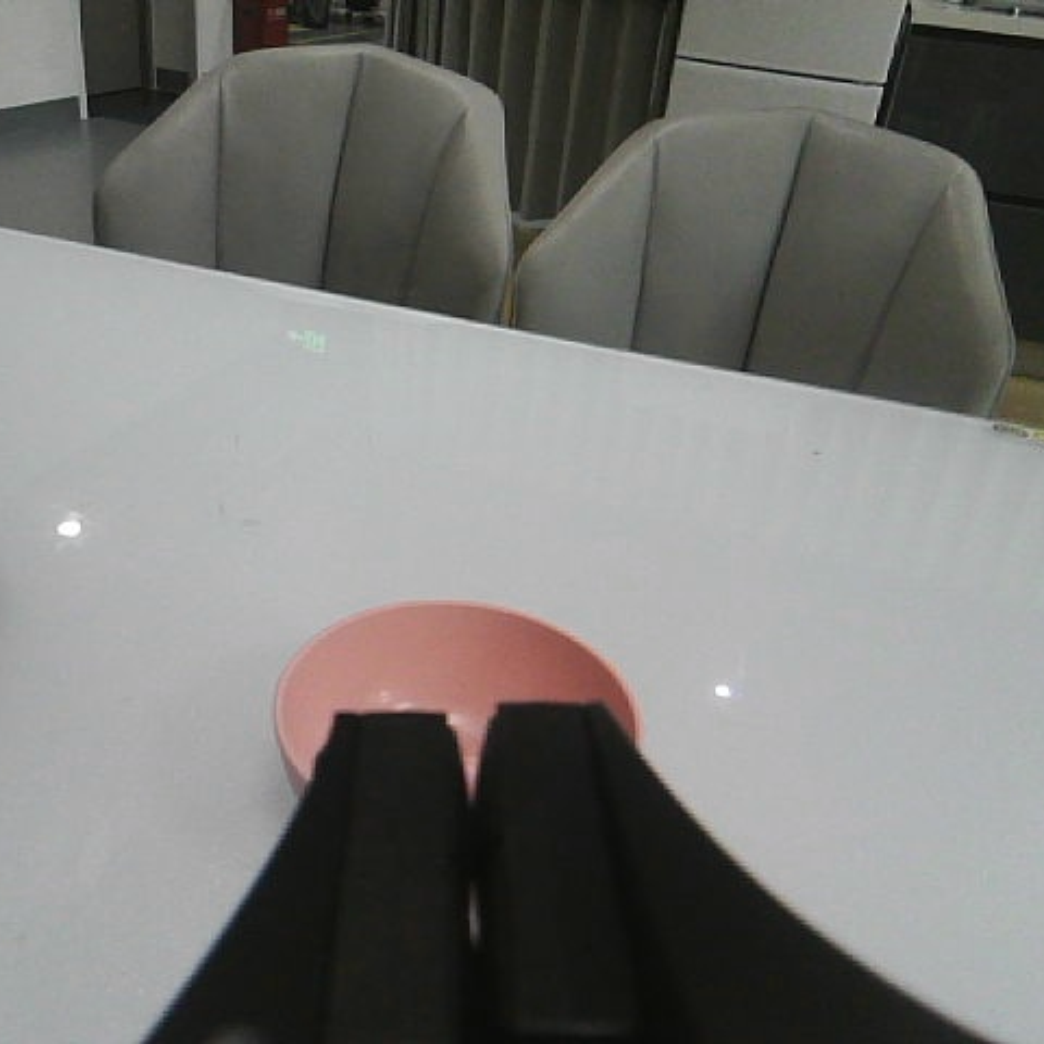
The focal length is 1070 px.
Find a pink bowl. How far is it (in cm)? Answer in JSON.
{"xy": [455, 657], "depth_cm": 44.4}
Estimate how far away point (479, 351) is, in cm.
87.3
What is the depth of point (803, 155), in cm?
110.7
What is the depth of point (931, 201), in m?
1.036
